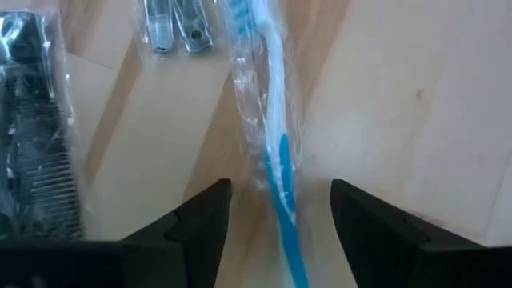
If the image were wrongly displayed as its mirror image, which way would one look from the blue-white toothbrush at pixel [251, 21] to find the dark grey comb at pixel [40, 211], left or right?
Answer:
Right.
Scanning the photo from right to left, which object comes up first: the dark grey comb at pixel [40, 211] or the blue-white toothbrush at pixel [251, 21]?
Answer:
The blue-white toothbrush.
